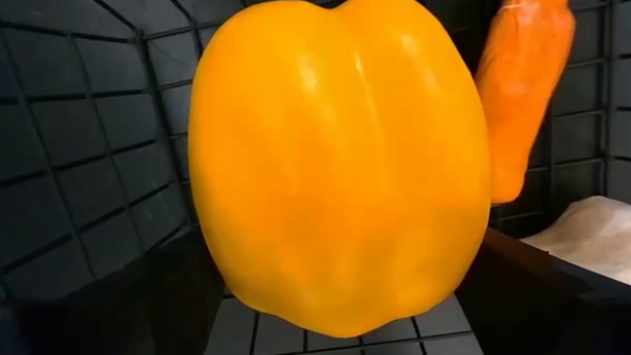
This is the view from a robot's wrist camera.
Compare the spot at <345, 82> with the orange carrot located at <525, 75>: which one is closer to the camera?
Should be the spot at <345, 82>.
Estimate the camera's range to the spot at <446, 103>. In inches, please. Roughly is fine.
Roughly 3 inches from the viewpoint.
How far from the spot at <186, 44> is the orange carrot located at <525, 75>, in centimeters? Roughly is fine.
Best guess: 16 centimeters.
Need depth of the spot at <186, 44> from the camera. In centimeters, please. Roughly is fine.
Approximately 17 centimeters.
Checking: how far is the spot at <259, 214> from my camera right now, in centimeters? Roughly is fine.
Around 7 centimeters.
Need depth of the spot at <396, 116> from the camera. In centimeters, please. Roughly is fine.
About 7 centimeters.
